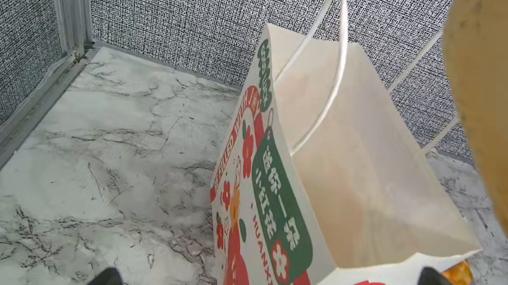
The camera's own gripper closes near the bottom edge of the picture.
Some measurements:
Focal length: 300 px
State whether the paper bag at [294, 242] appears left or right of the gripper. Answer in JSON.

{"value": "right"}

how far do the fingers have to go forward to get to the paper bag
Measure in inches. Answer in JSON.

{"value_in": 2.6}

